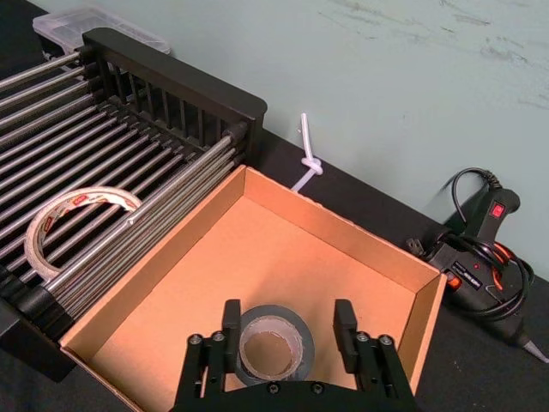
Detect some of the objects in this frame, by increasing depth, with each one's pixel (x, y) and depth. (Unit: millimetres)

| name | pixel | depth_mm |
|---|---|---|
| gray tape roll | [282, 322] | 242 |
| white tape roll | [43, 221] | 268 |
| cardboard box | [255, 240] | 311 |
| white zip tie | [314, 164] | 366 |
| metal dish rack | [118, 111] | 383 |
| clear plastic container | [65, 29] | 414 |

